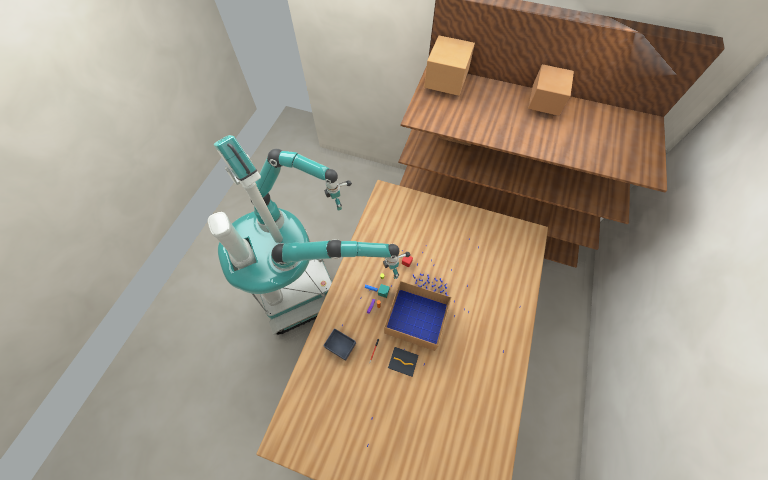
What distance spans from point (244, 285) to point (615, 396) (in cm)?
232.7

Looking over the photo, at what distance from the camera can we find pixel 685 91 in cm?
191.9

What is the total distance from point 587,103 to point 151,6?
2.932m

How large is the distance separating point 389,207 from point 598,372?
1.845 metres

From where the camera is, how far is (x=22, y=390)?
2349 millimetres

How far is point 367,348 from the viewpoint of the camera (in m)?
1.967

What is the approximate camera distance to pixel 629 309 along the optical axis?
2.321m

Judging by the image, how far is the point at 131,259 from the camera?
2883 mm

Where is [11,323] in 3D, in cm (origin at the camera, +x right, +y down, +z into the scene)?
(-227.5, 51.0, 216.6)

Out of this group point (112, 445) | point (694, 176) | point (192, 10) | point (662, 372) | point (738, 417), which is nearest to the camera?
point (738, 417)

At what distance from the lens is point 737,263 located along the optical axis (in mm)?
1602

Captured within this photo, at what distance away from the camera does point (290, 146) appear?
11.974ft

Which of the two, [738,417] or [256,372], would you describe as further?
[256,372]

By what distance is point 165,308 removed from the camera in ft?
9.291

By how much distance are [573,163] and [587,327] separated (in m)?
1.508

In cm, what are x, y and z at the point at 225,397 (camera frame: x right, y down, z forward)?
(-112.8, 112.1, 252.4)

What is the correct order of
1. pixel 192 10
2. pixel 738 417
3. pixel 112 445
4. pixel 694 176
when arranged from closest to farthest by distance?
pixel 738 417
pixel 694 176
pixel 112 445
pixel 192 10

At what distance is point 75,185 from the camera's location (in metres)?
2.290

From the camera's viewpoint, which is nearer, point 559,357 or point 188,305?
point 559,357

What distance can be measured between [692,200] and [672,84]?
659 mm

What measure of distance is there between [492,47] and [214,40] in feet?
7.817

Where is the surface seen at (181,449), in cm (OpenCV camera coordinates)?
(-135.4, 140.1, 237.2)

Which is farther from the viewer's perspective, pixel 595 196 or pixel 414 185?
pixel 414 185
